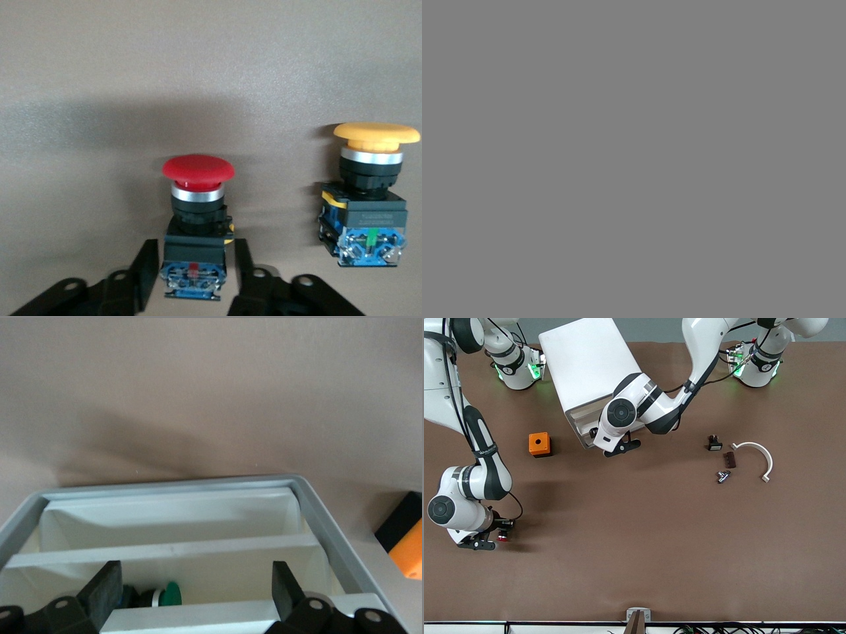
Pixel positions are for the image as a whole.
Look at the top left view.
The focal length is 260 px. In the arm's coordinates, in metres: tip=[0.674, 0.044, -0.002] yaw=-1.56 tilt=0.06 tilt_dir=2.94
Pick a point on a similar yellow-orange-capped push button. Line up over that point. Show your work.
Similar yellow-orange-capped push button: pixel (369, 198)
Where the gripper would land: (195, 251)
Gap right in the image ≈ 0.094 m
Gap up in the image ≈ 0.043 m
Image right, in the arm's axes = (cos(yaw), sin(yaw)) = (cos(-1.56), sin(-1.56)) = (0.011, -1.000)
Image up, in the arm's axes = (-sin(yaw), cos(yaw)) = (1.000, 0.011)
Move = gap right · image right + gap up · image up = 0.094 · (0.011, -1.000) + 0.043 · (1.000, 0.011) = (0.044, -0.094) m
Target = tip + move = (0.674, 0.044) + (0.044, -0.094) = (0.718, -0.050) m
Length of the move = √(0.044² + (-0.094)²) = 0.104 m
Already lined up (within 0.02 m)? 0.104 ≥ 0.02, so no
